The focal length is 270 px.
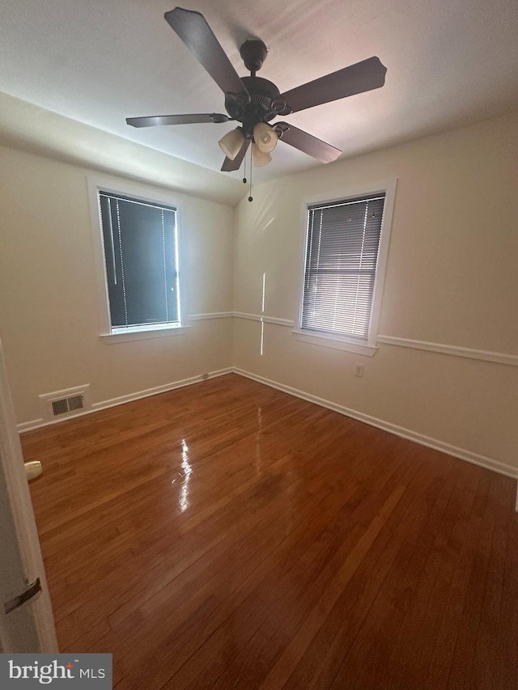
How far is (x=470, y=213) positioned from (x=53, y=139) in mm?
3282

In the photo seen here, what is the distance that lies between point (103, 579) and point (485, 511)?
7.42 ft

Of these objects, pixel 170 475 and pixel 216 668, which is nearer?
pixel 216 668

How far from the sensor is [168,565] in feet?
4.41

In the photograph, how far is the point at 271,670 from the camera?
3.27 feet

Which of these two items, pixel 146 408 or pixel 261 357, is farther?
pixel 261 357

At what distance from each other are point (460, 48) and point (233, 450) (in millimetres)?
2847

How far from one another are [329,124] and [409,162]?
791mm

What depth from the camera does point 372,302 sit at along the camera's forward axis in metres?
2.58

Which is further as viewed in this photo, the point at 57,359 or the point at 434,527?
the point at 57,359

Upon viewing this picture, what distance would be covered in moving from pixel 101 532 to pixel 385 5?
9.62 ft

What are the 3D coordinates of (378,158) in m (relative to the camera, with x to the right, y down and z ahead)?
(1.08, -1.68, 2.39)

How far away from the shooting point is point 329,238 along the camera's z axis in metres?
2.85

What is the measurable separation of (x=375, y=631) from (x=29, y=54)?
328 cm

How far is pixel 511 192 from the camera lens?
184cm

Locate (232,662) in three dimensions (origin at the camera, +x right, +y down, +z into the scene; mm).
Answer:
(-100, 1211, 1014)

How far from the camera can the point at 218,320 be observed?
3.89 metres

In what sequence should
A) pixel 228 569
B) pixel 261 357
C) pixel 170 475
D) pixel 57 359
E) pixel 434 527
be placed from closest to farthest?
pixel 228 569, pixel 434 527, pixel 170 475, pixel 57 359, pixel 261 357

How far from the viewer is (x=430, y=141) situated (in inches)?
83.4

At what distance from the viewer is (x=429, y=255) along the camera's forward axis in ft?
7.29

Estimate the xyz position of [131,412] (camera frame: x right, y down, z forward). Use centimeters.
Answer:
(-138, 73, 287)

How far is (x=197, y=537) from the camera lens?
1.49 m

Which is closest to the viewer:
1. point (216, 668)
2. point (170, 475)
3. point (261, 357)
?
point (216, 668)
